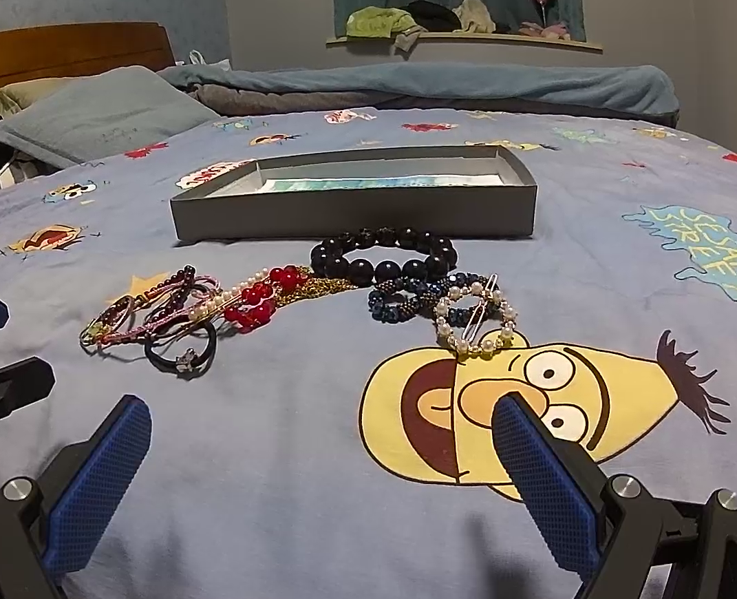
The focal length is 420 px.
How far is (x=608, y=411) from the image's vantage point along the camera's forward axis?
14.5 centimetres

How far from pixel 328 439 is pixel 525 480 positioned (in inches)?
3.32

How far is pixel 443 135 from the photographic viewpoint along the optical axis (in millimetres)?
752

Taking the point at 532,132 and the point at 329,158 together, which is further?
the point at 532,132

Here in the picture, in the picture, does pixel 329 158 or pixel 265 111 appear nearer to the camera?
pixel 329 158

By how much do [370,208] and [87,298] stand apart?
218 millimetres

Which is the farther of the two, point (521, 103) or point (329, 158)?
point (521, 103)

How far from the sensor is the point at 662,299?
7.75 inches

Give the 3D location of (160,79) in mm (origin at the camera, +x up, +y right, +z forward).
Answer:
(775, -711, 1210)

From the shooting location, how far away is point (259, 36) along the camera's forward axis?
7.225ft

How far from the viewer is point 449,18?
81.44 inches

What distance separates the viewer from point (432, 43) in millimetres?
2071

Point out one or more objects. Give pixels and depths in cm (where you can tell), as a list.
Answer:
- black bead bracelet (384, 258)
- pearl ring clip (477, 323)
- grey box (356, 193): 29.0 cm

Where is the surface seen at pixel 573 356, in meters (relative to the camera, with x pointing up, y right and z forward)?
(-0.026, 0.092, 0.173)

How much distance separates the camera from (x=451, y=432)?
157 millimetres

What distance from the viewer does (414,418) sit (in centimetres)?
16.3

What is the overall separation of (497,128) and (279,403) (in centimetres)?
81.4

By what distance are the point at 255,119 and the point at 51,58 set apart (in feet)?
2.840
